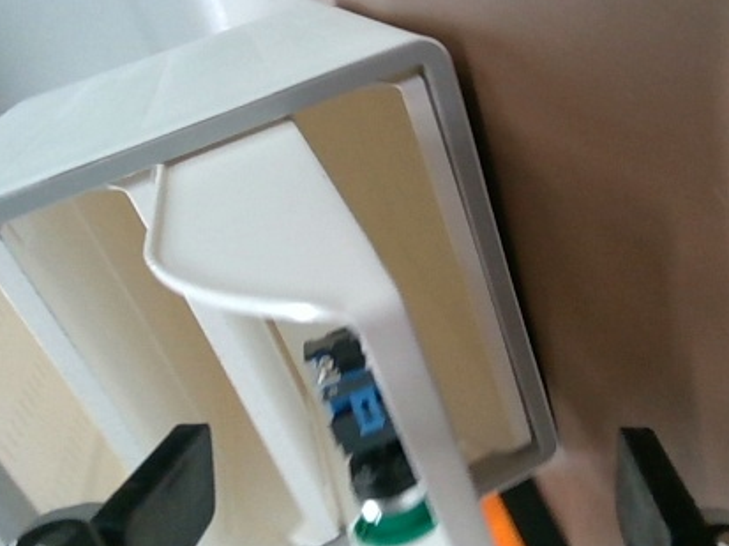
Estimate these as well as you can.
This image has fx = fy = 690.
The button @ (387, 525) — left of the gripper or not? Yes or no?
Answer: yes
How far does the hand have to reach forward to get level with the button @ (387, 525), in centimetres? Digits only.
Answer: 7.3
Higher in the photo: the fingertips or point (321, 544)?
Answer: the fingertips
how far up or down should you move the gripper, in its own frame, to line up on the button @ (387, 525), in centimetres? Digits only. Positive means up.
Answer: -5.8
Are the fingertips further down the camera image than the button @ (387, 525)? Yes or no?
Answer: no
